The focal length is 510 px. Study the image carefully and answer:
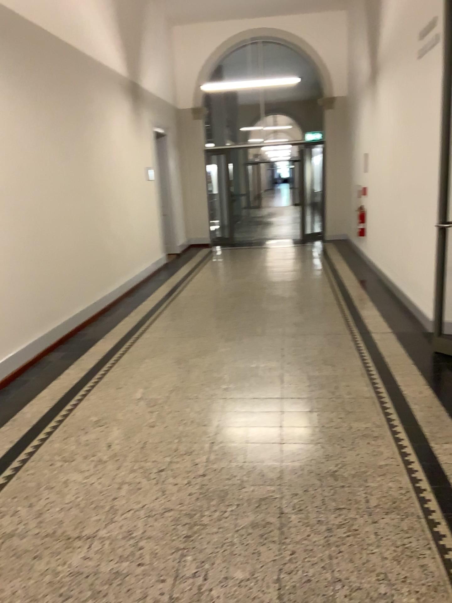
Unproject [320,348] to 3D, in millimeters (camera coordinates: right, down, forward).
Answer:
(809, 424, 4391)

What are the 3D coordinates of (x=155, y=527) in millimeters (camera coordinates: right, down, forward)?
(-318, 1011, 2246)

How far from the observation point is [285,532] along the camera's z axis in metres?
2.17

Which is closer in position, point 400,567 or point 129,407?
point 400,567

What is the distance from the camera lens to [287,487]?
2.47m

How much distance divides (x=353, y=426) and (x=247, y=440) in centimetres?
65

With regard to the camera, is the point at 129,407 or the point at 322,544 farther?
the point at 129,407

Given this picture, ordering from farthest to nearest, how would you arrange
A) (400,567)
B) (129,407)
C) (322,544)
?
(129,407), (322,544), (400,567)

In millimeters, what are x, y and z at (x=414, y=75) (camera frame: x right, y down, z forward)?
(1759, -2105, 4750)

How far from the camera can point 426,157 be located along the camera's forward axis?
4457 mm

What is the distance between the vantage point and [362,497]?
236 cm

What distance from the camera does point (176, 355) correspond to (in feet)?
14.6

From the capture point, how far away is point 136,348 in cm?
468

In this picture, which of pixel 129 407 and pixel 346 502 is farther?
pixel 129 407

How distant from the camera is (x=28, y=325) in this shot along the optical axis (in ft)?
14.5

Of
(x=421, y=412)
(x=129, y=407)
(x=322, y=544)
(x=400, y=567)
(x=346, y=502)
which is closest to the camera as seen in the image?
(x=400, y=567)

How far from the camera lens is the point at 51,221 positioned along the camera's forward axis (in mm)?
4898

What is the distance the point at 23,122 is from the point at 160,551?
3.72m

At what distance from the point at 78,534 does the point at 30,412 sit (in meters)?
1.44

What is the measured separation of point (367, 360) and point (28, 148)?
342 centimetres

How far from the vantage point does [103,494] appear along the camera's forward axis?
8.22 ft

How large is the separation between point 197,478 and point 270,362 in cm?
168

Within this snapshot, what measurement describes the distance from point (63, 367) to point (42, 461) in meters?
1.52
